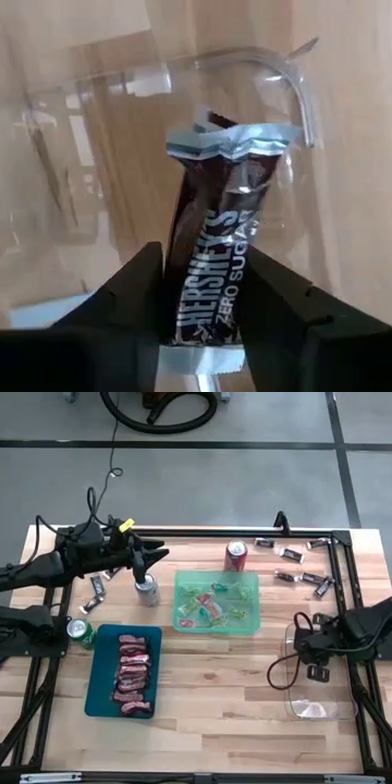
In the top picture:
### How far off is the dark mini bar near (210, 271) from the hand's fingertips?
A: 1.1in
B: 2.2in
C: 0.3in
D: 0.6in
A

